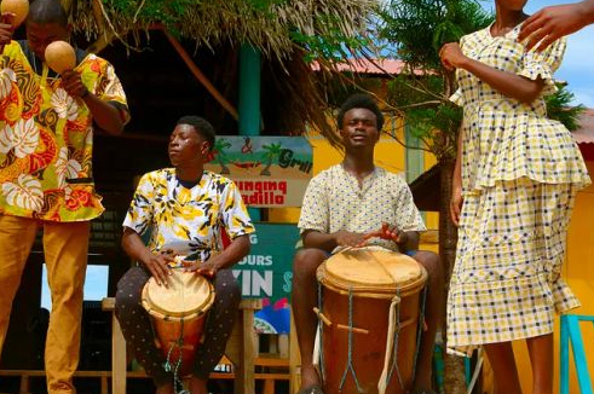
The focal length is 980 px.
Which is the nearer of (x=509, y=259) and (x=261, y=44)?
(x=509, y=259)

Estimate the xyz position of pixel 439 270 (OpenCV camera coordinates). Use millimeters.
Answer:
(669, 342, 4582)

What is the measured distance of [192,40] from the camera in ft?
29.0

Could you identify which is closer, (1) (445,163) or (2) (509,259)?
(2) (509,259)

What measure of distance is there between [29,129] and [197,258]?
951 millimetres

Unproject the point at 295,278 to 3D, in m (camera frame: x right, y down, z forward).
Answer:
(-0.01, 0.38, 4.58)

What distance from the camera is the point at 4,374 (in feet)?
25.3

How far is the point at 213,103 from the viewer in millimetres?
10086

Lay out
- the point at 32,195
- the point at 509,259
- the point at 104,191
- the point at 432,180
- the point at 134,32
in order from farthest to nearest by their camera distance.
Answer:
the point at 104,191 → the point at 432,180 → the point at 134,32 → the point at 32,195 → the point at 509,259

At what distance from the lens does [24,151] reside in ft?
14.0

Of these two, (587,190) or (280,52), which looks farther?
(587,190)

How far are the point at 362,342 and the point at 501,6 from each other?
1585 millimetres

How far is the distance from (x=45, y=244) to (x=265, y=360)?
3730mm

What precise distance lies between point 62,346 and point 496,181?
200 cm

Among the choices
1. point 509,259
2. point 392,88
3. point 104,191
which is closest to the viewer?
point 509,259

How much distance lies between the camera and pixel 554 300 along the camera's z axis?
3.64 m

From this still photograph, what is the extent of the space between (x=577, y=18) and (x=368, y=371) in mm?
2244

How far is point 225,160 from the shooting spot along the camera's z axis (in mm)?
8510

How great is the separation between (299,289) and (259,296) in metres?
3.32

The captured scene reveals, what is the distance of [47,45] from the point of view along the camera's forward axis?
430 cm

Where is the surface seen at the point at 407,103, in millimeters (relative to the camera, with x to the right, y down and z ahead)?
(901, -768, 7969)

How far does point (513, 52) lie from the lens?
3727 mm

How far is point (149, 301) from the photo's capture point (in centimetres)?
425
